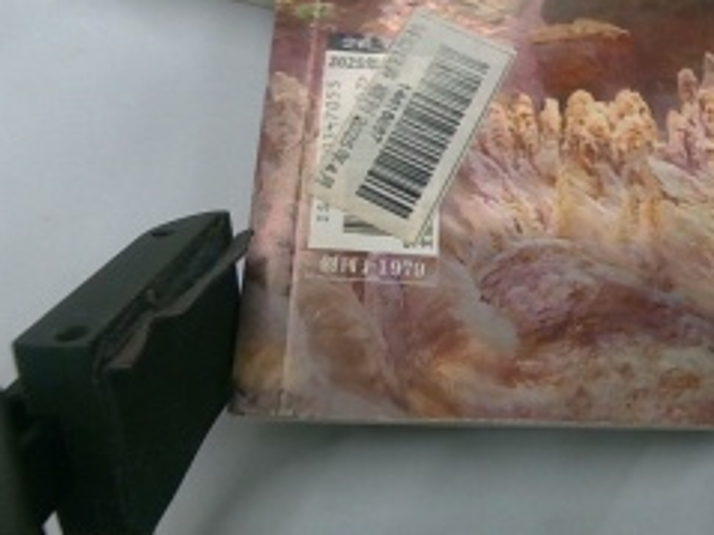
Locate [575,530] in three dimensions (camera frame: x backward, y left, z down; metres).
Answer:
(-0.098, -0.034, 0.042)

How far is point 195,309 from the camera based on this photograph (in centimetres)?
8.2

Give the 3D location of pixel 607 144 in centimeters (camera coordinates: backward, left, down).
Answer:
(-9.8, -4.0, -1.9)

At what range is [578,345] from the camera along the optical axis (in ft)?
0.295

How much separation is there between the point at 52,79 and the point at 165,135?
0.090 feet

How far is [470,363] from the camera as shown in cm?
9.0

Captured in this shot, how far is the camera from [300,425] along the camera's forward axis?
108 mm

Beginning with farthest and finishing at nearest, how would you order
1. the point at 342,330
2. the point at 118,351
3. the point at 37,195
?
the point at 37,195 > the point at 342,330 > the point at 118,351

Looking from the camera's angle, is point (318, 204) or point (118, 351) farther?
point (318, 204)

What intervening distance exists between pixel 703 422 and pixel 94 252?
104mm

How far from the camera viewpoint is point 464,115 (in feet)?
0.332

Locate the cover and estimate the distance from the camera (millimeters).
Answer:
(655, 171), 96 millimeters

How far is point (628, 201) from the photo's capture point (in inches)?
3.74

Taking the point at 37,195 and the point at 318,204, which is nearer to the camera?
the point at 318,204

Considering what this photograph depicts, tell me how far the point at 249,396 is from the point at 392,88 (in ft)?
0.170

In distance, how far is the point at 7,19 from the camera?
0.144 metres

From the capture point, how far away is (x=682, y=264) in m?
0.092

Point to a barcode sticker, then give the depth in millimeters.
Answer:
(410, 127), 101 millimeters

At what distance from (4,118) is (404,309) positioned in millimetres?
91
